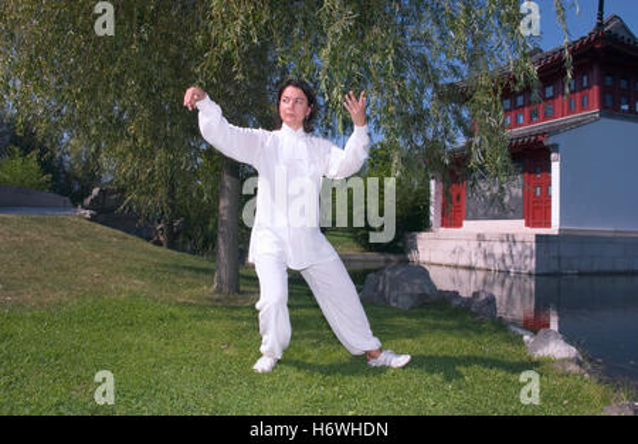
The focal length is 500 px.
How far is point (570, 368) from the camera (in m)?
4.332
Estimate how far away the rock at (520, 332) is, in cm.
596.1
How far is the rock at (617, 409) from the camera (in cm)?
338.5
